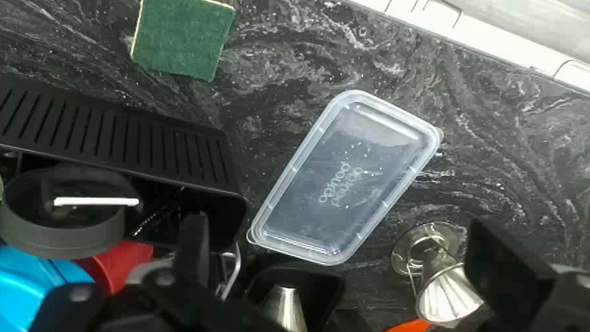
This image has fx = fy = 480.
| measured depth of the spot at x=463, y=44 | 0.51 metres. |
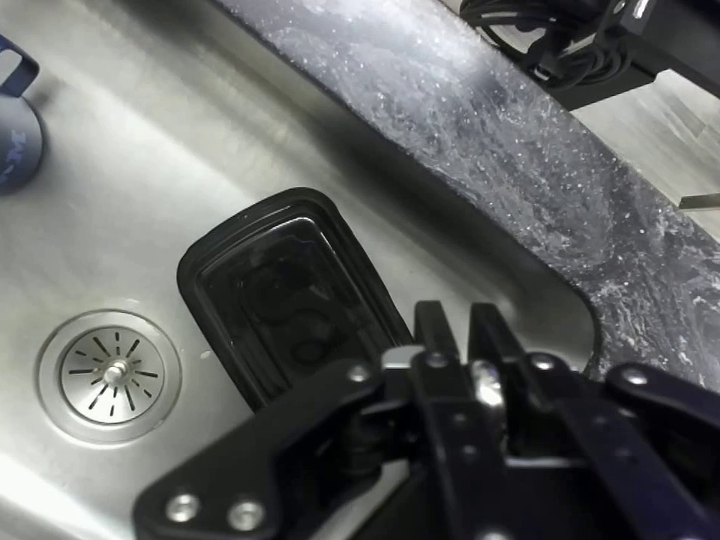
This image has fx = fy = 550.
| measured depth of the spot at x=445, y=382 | 0.12 metres. |
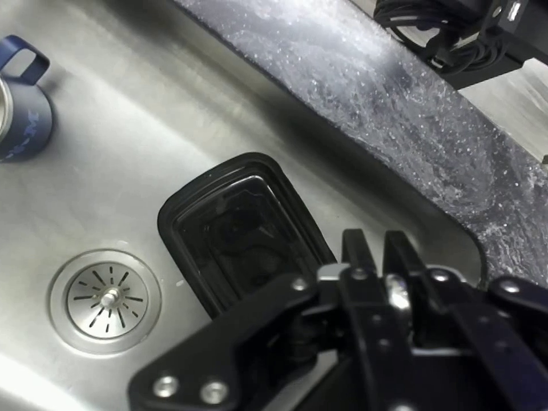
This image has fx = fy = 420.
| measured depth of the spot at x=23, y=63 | 0.42 metres. |
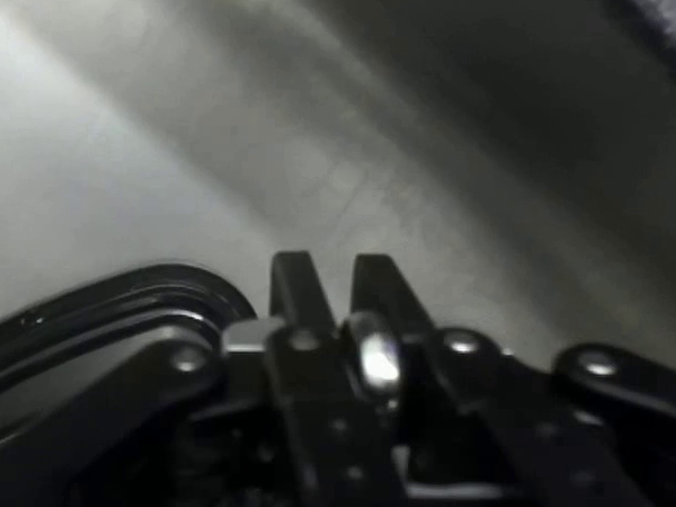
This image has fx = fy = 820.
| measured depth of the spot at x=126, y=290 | 0.29 metres. |
